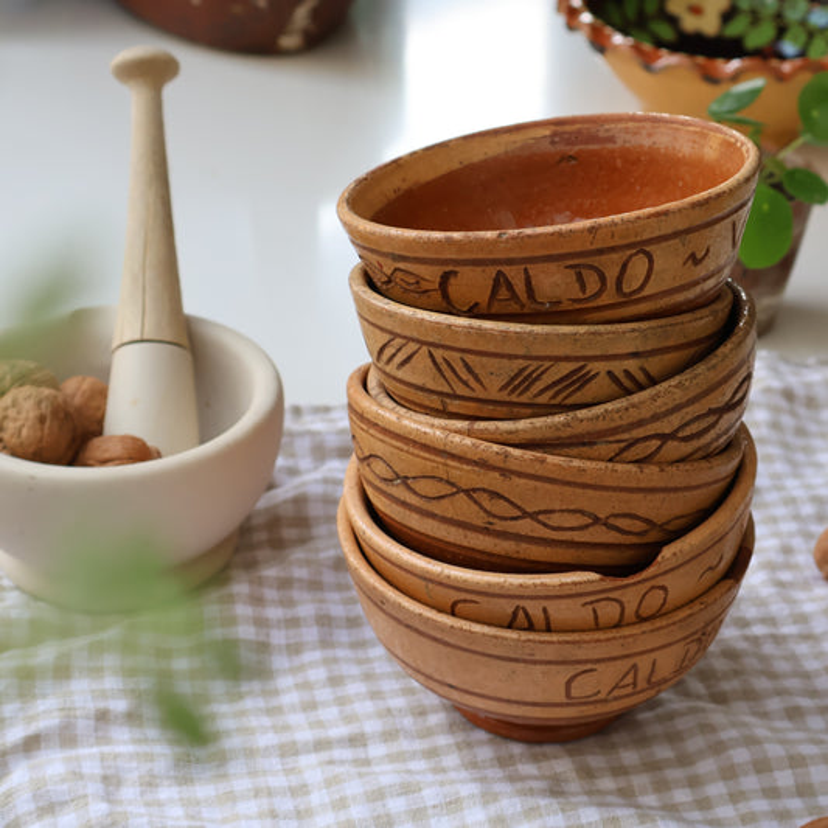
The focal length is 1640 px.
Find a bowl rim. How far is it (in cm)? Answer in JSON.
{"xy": [560, 230], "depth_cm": 50.1}
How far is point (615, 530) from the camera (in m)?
0.54
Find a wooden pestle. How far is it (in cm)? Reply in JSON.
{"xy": [151, 280], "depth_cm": 71.4}
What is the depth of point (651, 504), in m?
0.54
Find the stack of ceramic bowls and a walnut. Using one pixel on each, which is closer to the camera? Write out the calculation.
Stack of ceramic bowls: pixel (553, 412), depth ≈ 53.3 cm
Walnut: pixel (115, 451), depth ≈ 64.8 cm
Compare the depths: 53.3 < 64.8
Closer to the camera: stack of ceramic bowls
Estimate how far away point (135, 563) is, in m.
0.33
